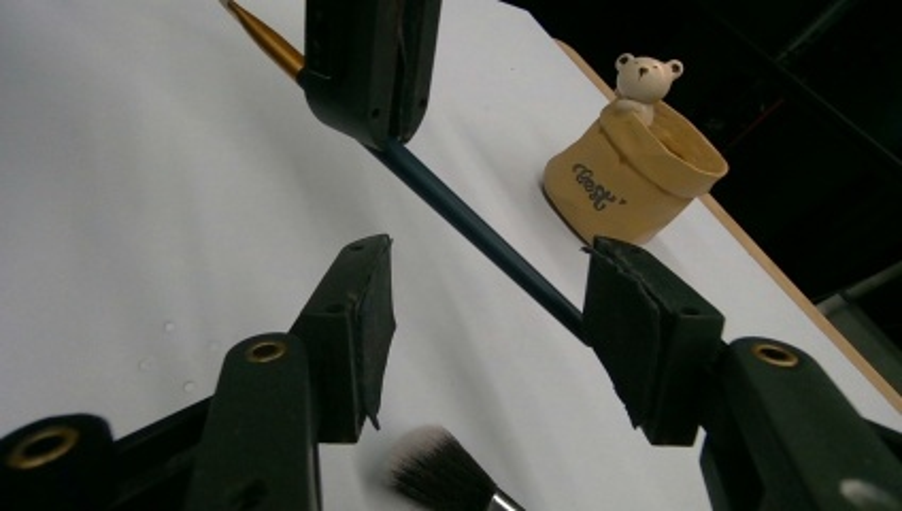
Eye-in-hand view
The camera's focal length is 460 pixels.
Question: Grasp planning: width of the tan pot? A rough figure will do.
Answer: About 7 centimeters

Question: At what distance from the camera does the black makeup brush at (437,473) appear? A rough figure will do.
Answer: About 14 centimeters

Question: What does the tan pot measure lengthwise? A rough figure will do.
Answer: About 10 centimeters

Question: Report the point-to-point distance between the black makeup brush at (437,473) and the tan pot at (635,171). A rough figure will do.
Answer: About 19 centimeters

